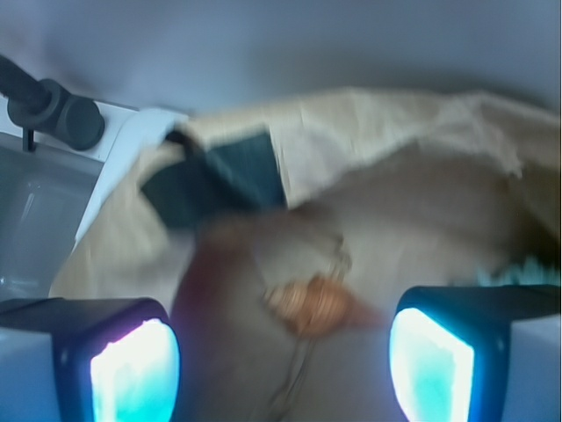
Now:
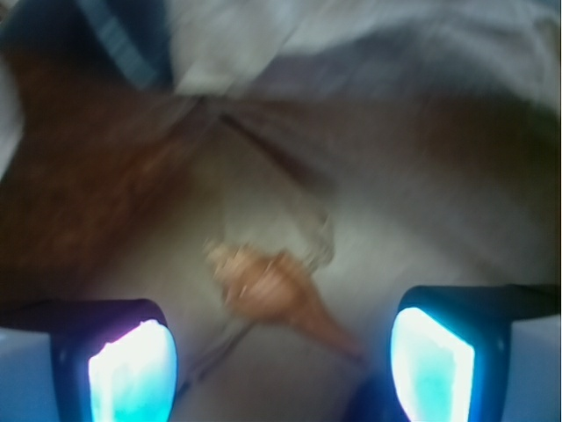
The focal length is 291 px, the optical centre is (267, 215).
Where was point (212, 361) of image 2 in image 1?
[297, 383]
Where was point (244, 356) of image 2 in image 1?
[319, 366]
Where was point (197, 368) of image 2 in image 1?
[287, 394]
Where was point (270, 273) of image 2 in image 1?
[325, 295]
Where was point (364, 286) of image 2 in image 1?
[382, 274]
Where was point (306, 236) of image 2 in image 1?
[327, 255]
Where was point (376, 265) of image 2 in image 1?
[384, 256]
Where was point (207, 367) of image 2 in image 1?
[295, 389]
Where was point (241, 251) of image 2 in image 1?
[295, 289]
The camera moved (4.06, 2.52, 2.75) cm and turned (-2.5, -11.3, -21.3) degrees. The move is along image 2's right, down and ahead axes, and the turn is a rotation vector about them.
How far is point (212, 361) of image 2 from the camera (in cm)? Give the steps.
In image 1: (297, 383)
Lens distortion: small
With the camera's turn undone = (297, 383) rotated by (2.5, 11.3, 21.3) degrees = (292, 380)
Disparity in x = 292 - 212 = 80 px
Pixels from centre = 292 - 267 = 25 px
Depth = (focal length · move right - pixels from centre · move ahead) / disparity = (291 · 4.06 - 25 · 2.75) / 80 = (1181.46 - 68.75) / 80 = 1112.71 / 80 = 13.9 cm
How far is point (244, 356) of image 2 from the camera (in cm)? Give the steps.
In image 1: (319, 366)
Lens distortion: small
With the camera's turn undone = (319, 366) rotated by (2.5, 11.3, 21.3) degrees = (319, 375)
Disparity in x = 319 - 244 = 75 px
Pixels from centre = 319 - 267 = 52 px
Depth = (focal length · move right - pixels from centre · move ahead) / disparity = (291 · 4.06 - 52 · 2.75) / 75 = (1181.46 - 143) / 75 = 1038.46 / 75 = 13.8 cm
